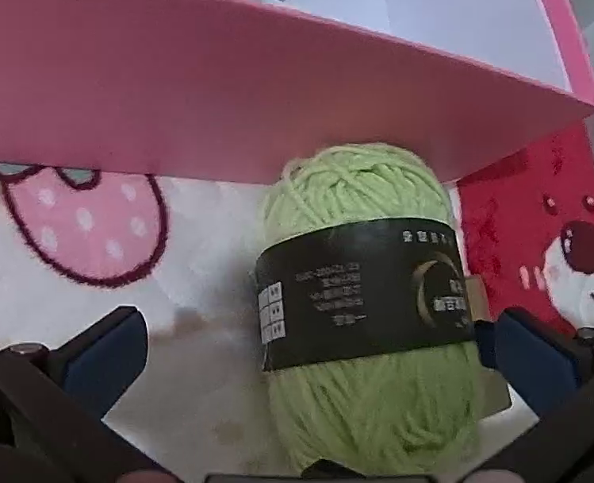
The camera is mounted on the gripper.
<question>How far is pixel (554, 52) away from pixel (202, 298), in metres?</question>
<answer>Around 0.176m, point to point.</answer>
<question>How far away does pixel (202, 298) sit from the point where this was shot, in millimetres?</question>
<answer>I'd estimate 213mm.</answer>
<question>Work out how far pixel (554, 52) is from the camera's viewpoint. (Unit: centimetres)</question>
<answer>The depth is 22.6cm.</answer>
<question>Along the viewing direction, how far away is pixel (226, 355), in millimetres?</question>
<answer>It's about 210mm away.</answer>
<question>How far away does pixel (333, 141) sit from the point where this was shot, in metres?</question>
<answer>Roughly 0.207m.</answer>
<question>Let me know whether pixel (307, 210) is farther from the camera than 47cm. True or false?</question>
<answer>false</answer>
